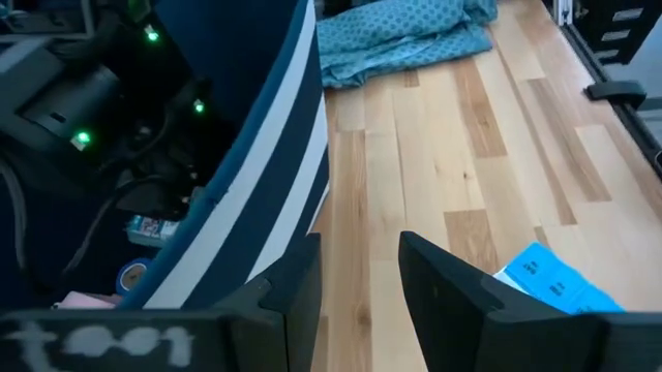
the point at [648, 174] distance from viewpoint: 15 in
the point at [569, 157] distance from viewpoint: 16 in
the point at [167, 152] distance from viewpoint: 9 in
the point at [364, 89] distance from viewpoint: 21 in
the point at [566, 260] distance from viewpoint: 13 in
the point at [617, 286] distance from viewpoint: 12 in
